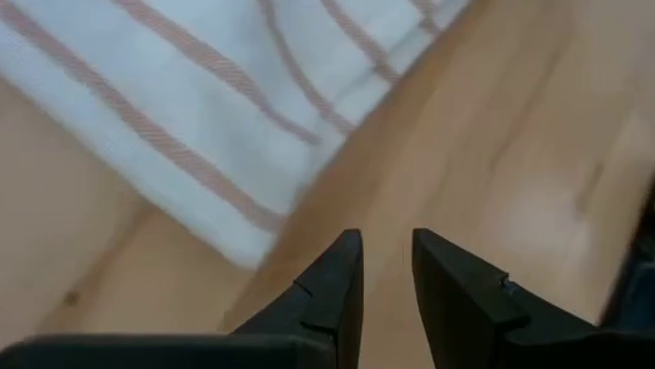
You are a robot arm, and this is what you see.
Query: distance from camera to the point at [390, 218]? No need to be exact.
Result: Its depth is about 17 centimetres.
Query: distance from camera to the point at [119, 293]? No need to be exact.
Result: Its depth is about 13 centimetres.
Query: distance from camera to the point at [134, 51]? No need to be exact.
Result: Its depth is about 13 centimetres.
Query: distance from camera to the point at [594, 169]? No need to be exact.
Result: Its depth is about 23 centimetres.
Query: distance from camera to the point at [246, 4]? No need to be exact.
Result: Its depth is about 15 centimetres.
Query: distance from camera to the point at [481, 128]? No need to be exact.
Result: Its depth is about 19 centimetres.
